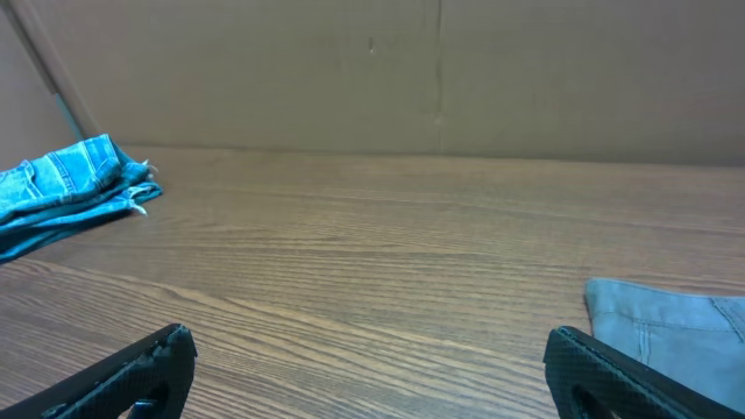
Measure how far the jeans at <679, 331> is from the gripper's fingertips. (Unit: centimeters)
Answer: approx. 30.3 centimeters
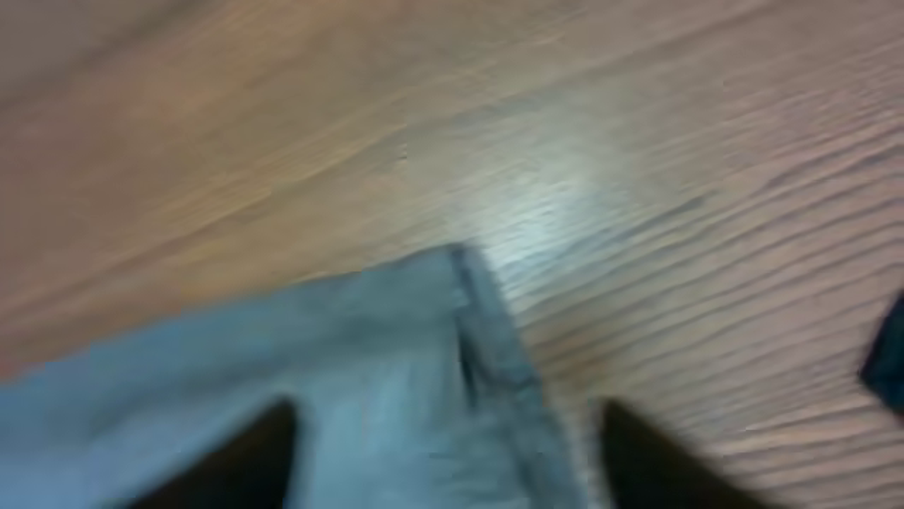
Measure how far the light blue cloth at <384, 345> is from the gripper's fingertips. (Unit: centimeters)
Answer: approx. 19.1 centimeters
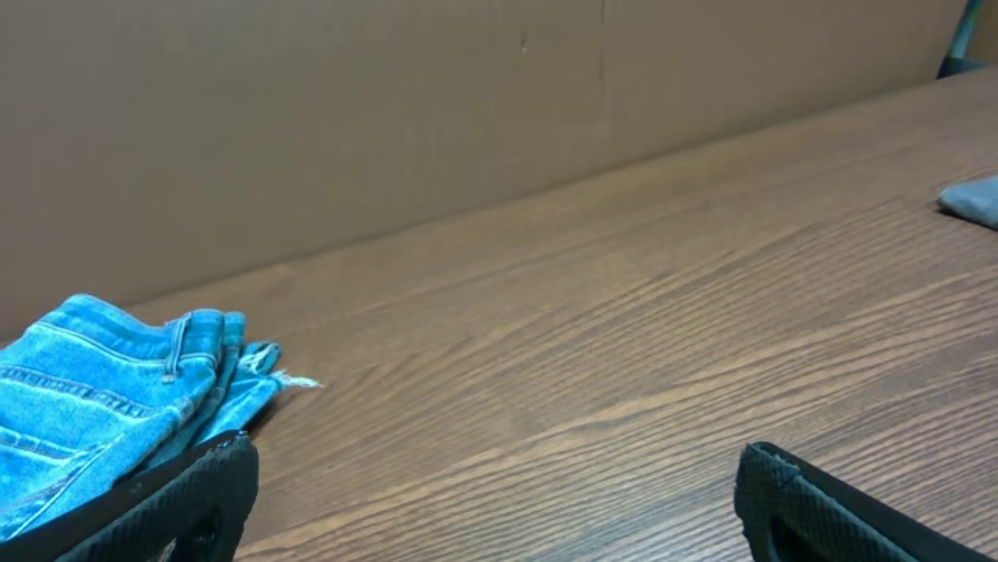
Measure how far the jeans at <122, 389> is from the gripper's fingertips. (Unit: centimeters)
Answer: approx. 36.4 centimeters
